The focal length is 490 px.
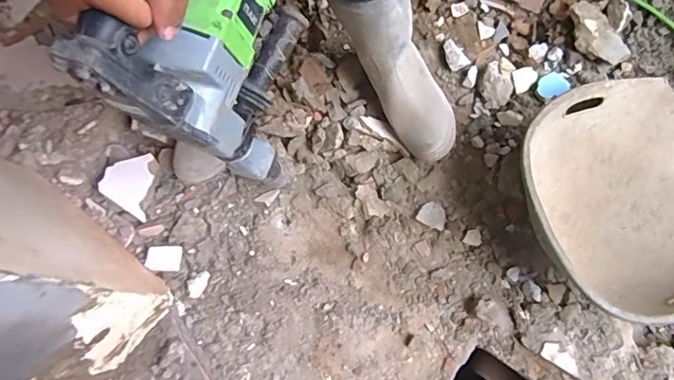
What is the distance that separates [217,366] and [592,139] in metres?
0.771

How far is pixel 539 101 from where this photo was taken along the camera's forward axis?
2.943 ft

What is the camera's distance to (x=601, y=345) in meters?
0.757

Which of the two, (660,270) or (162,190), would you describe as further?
(162,190)

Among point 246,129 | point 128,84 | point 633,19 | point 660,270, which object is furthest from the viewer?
point 633,19

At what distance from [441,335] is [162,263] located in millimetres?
502

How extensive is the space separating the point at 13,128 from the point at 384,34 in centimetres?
72.5

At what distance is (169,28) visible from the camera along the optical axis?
45.0 cm

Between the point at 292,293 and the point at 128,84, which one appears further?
the point at 292,293

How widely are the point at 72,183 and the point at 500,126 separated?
787mm

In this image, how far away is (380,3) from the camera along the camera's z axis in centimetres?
68.6

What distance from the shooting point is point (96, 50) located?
1.414 feet

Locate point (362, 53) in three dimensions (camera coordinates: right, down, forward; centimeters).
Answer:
(4.8, -23.1, 83.2)

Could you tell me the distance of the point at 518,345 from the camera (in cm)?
78.2

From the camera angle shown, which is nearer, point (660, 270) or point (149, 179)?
point (660, 270)

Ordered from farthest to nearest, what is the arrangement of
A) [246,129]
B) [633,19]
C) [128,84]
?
[633,19] → [246,129] → [128,84]

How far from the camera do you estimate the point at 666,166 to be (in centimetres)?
81.2

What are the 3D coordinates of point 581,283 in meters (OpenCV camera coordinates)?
(0.344, 0.132, 0.649)

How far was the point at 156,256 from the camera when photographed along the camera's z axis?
0.929 metres

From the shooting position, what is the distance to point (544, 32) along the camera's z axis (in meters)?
0.915

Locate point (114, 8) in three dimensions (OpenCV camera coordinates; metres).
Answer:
(-0.172, -0.145, 0.422)

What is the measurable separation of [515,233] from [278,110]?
500 mm

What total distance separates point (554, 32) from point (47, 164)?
0.978 m
